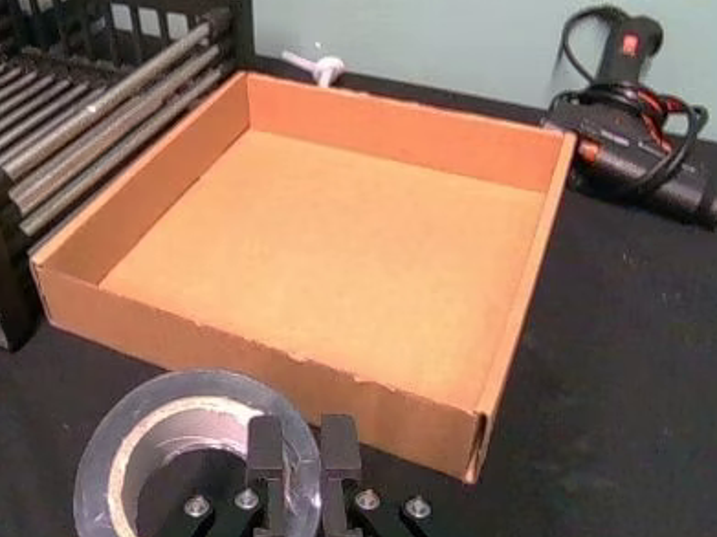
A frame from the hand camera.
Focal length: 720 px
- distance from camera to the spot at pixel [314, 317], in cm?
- around 33.2cm
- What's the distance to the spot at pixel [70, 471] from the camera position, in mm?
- around 269mm
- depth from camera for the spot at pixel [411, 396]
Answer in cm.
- around 25.5cm
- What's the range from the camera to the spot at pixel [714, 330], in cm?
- around 33.5cm
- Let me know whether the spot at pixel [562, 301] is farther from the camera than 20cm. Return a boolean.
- true
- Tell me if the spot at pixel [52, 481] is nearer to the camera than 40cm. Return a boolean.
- true
